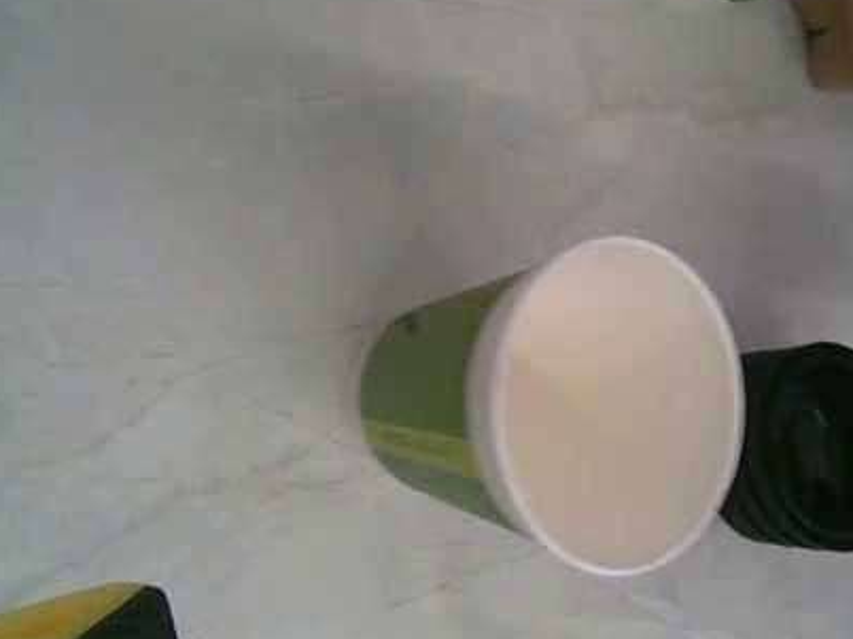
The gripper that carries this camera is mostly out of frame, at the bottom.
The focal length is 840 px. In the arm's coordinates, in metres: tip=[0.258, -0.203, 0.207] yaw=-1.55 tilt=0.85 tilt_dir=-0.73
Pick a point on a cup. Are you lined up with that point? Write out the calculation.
Cup: pixel (563, 404)
Spot straight below the gripper: (120, 497)
Offset right in the picture: about 0.144 m
Offset up in the picture: about 0.027 m
Picture right, in the arm's axes = (cos(yaw), sin(yaw)) = (cos(-1.55), sin(-1.55)) = (0.021, -1.000)
Picture up, in the arm's axes = (-sin(yaw), cos(yaw)) = (1.000, 0.021)
Move = offset right * picture right + offset up * picture up = 0.144 * (0.021, -1.000) + 0.027 * (1.000, 0.021) = (0.030, -0.143) m
Target = tip + move = (0.258, -0.203) + (0.030, -0.143) = (0.288, -0.346) m
Length of the move = sqrt(0.030^2 + (-0.143)^2) = 0.146 m
Lined up (within 0.02 m)? 0.146 >= 0.02, so no
